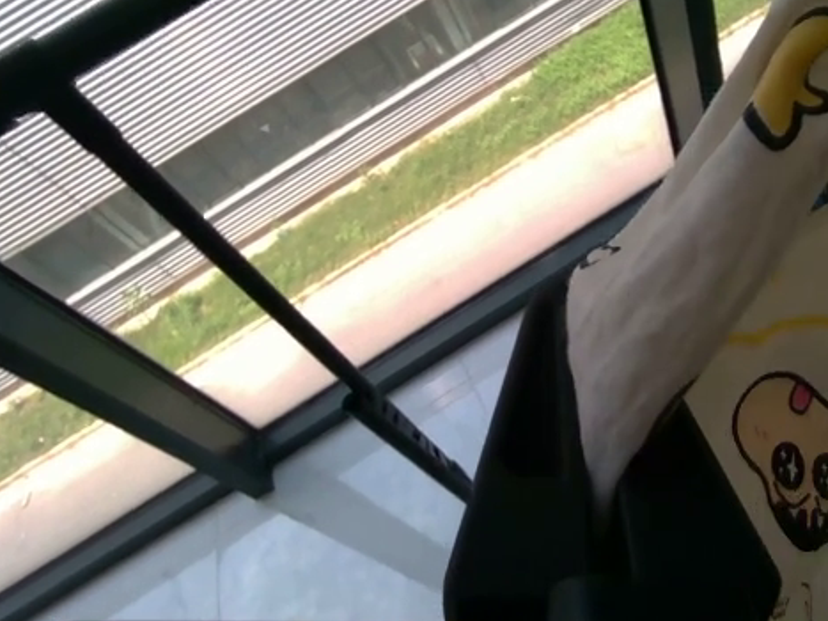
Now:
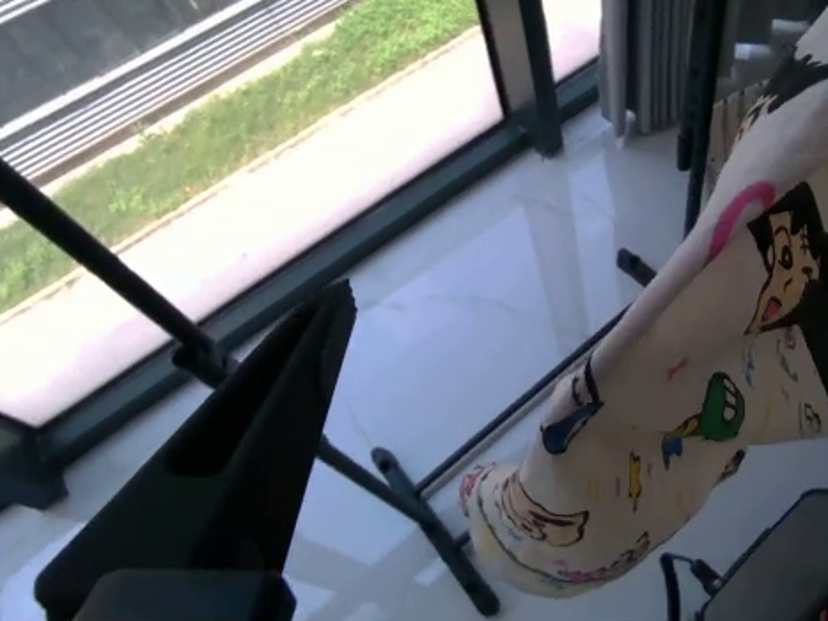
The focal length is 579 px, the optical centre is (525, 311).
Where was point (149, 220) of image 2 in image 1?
[364, 249]
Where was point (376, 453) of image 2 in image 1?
hidden
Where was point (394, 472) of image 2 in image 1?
hidden
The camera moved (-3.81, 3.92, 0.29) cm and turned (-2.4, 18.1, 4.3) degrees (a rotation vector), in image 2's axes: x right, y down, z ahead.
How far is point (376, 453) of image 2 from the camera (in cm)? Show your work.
Match in image 1: hidden, so can't triangulate
Estimated depth ~ 94.5 cm
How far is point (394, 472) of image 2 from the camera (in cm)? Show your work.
Match in image 1: hidden, so can't triangulate
Estimated depth ~ 92.4 cm
